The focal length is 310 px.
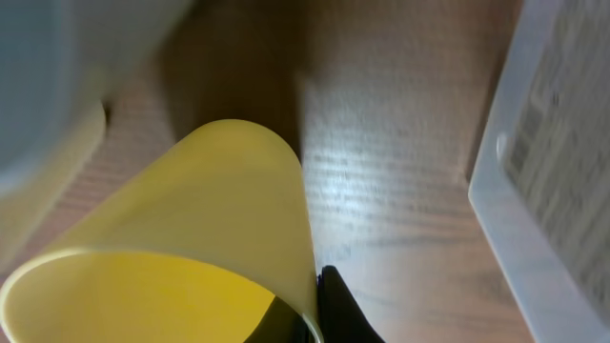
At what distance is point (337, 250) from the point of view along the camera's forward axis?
0.18 metres

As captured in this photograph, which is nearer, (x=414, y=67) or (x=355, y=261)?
(x=414, y=67)

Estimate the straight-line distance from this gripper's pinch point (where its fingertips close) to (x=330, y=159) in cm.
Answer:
6.2

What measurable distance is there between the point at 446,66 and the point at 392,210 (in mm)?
74

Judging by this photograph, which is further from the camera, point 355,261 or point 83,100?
point 355,261

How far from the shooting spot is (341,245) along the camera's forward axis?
0.17 meters

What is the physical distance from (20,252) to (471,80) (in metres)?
0.26

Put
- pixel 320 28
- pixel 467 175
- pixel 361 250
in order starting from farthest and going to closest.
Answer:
1. pixel 361 250
2. pixel 467 175
3. pixel 320 28

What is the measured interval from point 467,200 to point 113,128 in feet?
0.55

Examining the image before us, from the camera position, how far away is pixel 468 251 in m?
0.18

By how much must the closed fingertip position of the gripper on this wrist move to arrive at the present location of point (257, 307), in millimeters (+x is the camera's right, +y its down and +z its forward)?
(-17, 15, 17)

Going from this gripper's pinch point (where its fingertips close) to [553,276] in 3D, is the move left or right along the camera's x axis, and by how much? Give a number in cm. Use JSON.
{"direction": "right", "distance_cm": 7.6}

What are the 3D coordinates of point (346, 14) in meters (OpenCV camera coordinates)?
(0.013, -0.055, 0.107)

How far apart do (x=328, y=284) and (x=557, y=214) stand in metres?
0.07

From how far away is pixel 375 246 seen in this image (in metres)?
0.17

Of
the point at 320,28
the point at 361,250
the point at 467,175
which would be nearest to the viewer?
the point at 320,28

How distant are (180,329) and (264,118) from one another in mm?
83

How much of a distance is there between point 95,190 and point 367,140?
0.14 m

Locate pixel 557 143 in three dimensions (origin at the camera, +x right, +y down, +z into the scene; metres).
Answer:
(0.077, -0.009, 0.094)

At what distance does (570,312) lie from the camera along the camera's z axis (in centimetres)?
8.4

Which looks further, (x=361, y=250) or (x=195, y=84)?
(x=361, y=250)

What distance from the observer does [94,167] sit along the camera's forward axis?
0.479 ft

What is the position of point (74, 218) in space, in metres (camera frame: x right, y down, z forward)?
(-0.126, 0.025, 0.165)

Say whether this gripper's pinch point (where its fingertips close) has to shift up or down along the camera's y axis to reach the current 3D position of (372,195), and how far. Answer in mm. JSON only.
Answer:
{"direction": "up", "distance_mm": 22}

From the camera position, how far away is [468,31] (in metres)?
0.11

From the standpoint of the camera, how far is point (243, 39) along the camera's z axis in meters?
0.11

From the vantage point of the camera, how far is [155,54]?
0.379 ft
